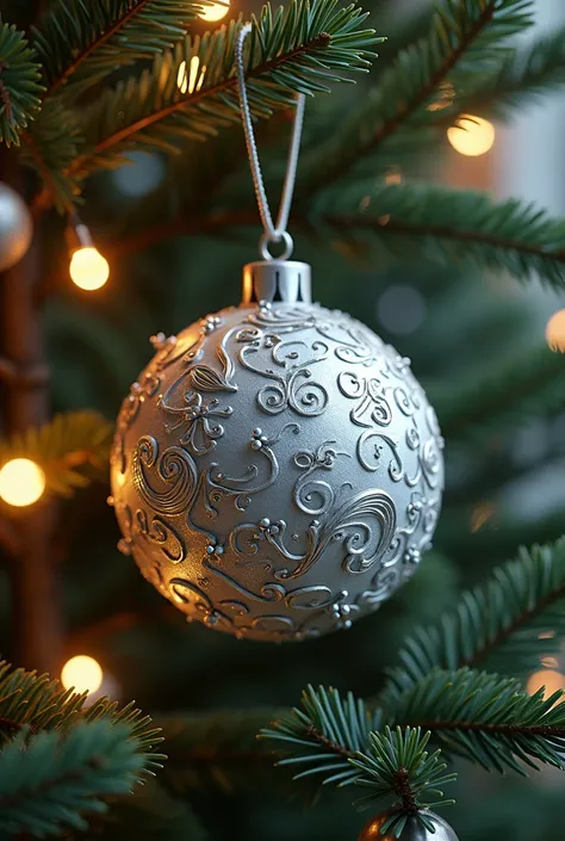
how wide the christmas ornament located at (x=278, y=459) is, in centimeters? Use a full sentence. The christmas ornament located at (x=278, y=459) is roughly 7.5 cm across.
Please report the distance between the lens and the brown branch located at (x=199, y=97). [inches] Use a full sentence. The brown branch located at (x=199, y=97) has a depth from the camera of 11.7 in.
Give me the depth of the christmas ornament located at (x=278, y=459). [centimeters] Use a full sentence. The range from the camera to the christmas ornament located at (x=278, y=459) is 27.6 cm.
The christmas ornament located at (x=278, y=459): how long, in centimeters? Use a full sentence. In the real world, the longest dimension of the christmas ornament located at (x=278, y=459) is about 13.7 cm.
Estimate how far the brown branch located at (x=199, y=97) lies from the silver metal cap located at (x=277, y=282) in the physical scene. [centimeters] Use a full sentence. The direct distance between the silver metal cap located at (x=277, y=282) and the brown branch located at (x=199, y=97) works out to 4.8 cm.
